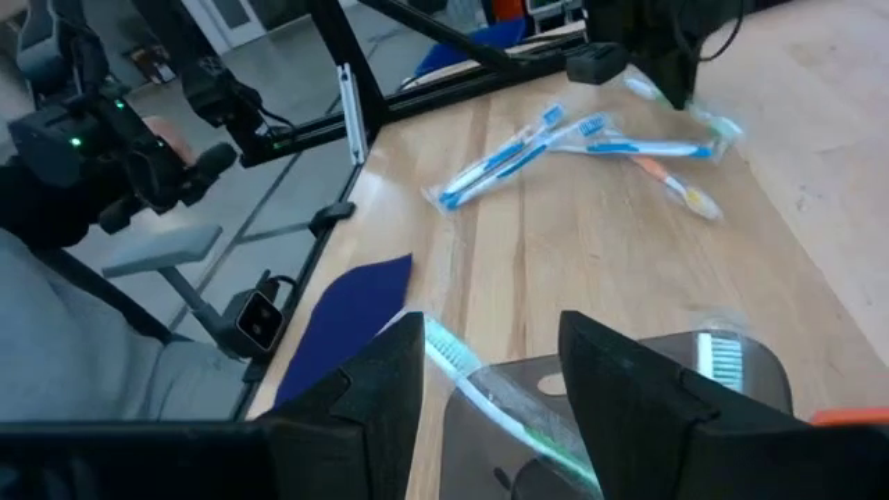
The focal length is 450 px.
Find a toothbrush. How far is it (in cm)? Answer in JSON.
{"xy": [553, 115], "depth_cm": 51.2}
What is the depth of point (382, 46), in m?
4.17
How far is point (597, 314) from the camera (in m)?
0.31
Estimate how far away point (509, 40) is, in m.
2.08
